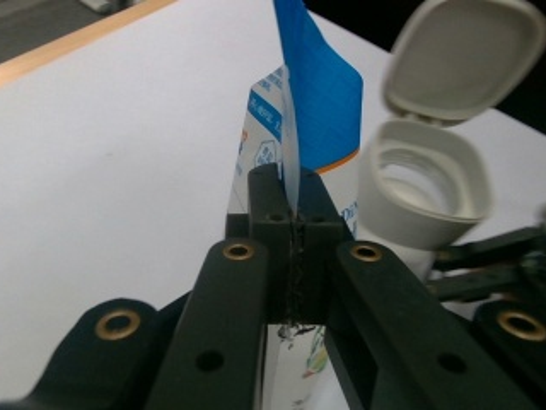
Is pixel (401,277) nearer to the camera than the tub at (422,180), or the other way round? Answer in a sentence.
Pretty sure it's pixel (401,277).
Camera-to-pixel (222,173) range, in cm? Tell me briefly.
Close to 32.7 centimetres.
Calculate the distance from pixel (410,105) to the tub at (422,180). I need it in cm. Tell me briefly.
Close to 5.2 centimetres.
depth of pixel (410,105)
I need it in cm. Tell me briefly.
Depth: 25.4 centimetres.
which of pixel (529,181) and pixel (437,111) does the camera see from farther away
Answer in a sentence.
Pixel (529,181) is the more distant one.
